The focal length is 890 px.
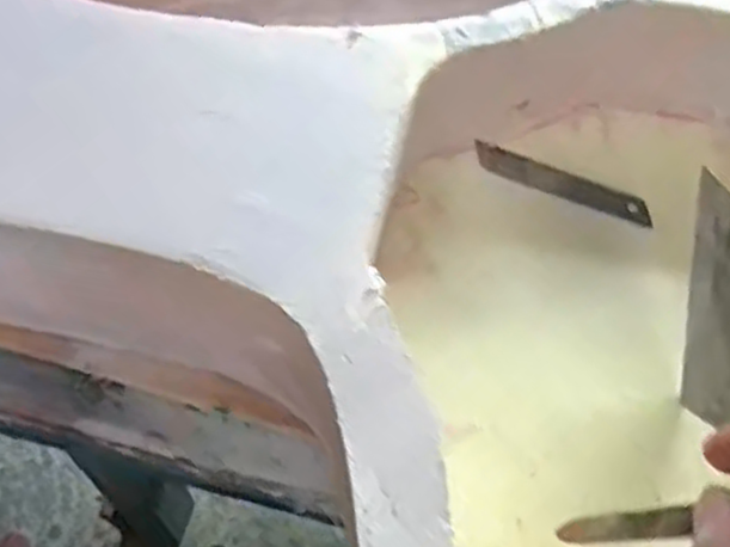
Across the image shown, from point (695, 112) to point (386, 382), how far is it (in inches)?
11.02

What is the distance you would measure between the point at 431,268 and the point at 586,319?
83 mm

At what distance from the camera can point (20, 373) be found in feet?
1.608

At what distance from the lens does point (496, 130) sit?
0.500 m

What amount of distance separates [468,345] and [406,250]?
6.0 centimetres

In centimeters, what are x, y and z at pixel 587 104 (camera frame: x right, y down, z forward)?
(12.9, -9.8, 51.6)

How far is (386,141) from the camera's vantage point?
398mm

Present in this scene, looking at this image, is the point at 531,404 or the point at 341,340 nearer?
the point at 341,340

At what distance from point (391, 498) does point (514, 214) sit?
0.668 feet

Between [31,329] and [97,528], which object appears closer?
[31,329]

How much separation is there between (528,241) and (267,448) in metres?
0.180

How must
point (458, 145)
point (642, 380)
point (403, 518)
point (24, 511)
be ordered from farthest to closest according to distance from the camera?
point (24, 511) → point (458, 145) → point (642, 380) → point (403, 518)

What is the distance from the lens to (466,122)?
49.8 centimetres

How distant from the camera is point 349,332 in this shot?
1.167ft

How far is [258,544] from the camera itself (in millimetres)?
1153

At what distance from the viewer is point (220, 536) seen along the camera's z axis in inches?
45.59

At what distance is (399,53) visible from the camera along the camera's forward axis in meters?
0.420

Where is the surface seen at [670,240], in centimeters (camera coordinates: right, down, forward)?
(16.1, -1.7, 47.1)

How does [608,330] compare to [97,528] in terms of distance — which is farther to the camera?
[97,528]

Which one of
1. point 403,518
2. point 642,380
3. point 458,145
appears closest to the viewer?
point 403,518

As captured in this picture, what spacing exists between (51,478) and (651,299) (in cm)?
94.9

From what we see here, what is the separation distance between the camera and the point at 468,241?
0.473 m

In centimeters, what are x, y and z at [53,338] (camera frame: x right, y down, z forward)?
(-17.0, 3.6, 48.2)
